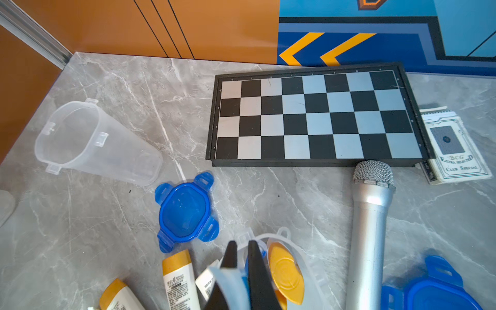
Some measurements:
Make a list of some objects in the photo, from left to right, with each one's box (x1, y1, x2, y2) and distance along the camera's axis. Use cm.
- clear plastic container: [35, 98, 163, 186]; 23.4 cm
- yellow plastic object: [99, 278, 127, 310]; 24.1 cm
- blue plastic lid: [155, 172, 219, 253]; 27.7 cm
- white tube with yellow cap: [162, 250, 200, 310]; 23.6 cm
- yellow plastic object: [162, 249, 191, 276]; 24.3 cm
- small white box: [195, 259, 220, 301]; 22.6 cm
- black and white chessboard: [206, 63, 433, 166]; 26.6 cm
- clear plastic container: [235, 227, 330, 310]; 23.4 cm
- yellow plastic object: [268, 242, 305, 305]; 13.7 cm
- silver microphone: [346, 160, 396, 310]; 22.0 cm

